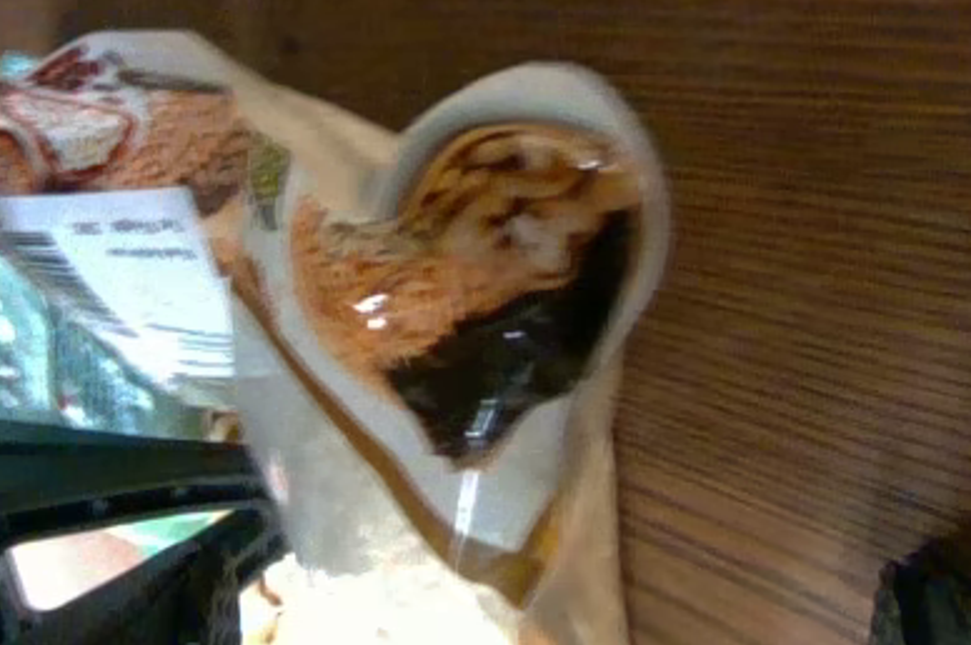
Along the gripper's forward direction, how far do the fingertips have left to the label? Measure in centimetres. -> 6.7 cm
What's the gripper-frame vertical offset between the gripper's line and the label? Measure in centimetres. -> up: 1.7 cm
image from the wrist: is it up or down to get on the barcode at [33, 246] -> up
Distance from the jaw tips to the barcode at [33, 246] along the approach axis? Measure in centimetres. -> 7.4 cm
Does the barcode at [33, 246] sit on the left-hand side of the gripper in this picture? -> yes
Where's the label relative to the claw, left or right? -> left
